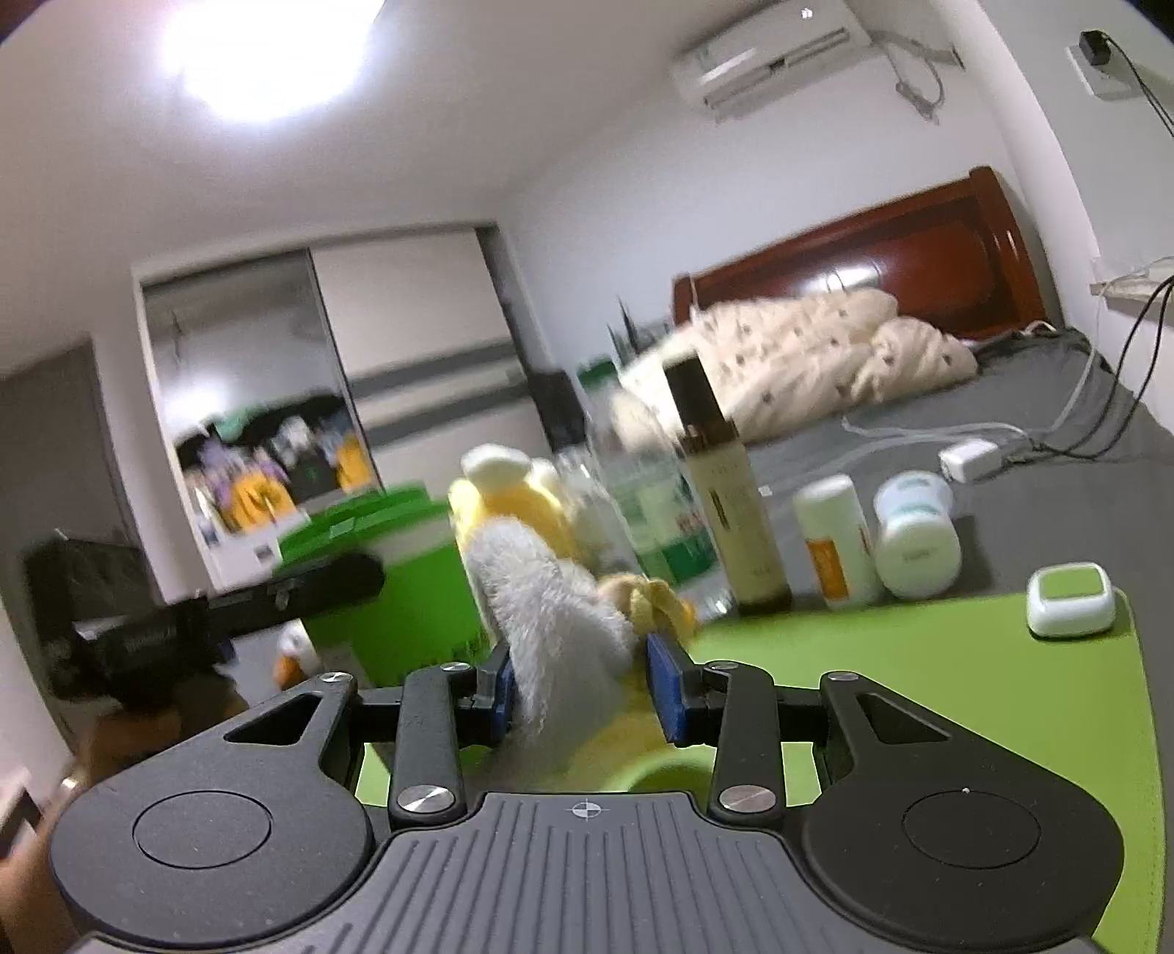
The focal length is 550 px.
<question>From the fluffy grey-white cloth @ (558, 624) to the dark brown bottle @ (728, 508): what is the 3D move in camera-relative left/right, up/down and forward/back?
Options: right 10.4 cm, up 2.3 cm, forward 25.9 cm | left 10.4 cm, down 2.3 cm, forward 25.9 cm | left 10.4 cm, up 2.3 cm, forward 25.9 cm | right 10.4 cm, down 2.3 cm, forward 25.9 cm</question>
<answer>right 10.4 cm, up 2.3 cm, forward 25.9 cm</answer>
<question>Is the width of the dark brown bottle over 2 cm?
Options: Yes | No</question>
<answer>Yes</answer>
